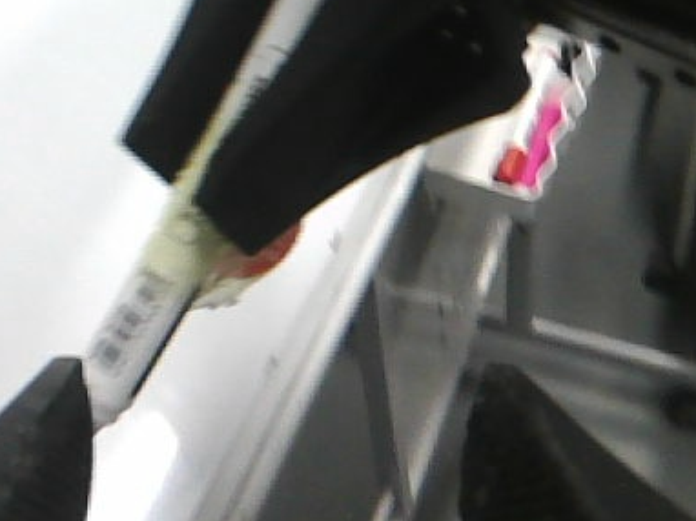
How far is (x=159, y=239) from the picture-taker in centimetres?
18.7

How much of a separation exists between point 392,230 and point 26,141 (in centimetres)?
16.6

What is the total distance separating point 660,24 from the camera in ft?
0.52

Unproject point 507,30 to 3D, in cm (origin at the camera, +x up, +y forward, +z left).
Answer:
(4.3, 16.7, -3.0)

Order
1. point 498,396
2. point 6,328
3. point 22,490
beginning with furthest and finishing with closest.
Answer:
point 6,328 > point 498,396 > point 22,490

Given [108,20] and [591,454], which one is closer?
[591,454]

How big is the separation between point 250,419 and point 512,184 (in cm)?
35.3

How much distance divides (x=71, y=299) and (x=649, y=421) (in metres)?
1.14

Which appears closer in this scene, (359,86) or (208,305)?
(359,86)

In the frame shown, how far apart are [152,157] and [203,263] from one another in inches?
1.07

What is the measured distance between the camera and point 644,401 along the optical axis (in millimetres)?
1336

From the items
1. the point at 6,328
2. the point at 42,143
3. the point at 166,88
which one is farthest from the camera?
the point at 42,143

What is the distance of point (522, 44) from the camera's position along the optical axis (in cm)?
16.9

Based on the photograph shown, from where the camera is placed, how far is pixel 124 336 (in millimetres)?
188

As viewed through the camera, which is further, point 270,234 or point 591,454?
point 270,234

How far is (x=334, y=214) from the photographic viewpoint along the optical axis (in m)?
0.40

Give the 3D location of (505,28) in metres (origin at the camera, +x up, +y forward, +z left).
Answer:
(0.043, 0.166, -0.029)

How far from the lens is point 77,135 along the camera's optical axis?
0.34 meters

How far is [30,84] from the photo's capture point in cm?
33.3

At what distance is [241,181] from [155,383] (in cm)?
16.7

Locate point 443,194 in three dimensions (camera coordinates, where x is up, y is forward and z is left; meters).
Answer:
(0.048, 0.645, -0.068)

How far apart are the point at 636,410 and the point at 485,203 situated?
0.79 metres

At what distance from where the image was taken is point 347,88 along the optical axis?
16.7cm
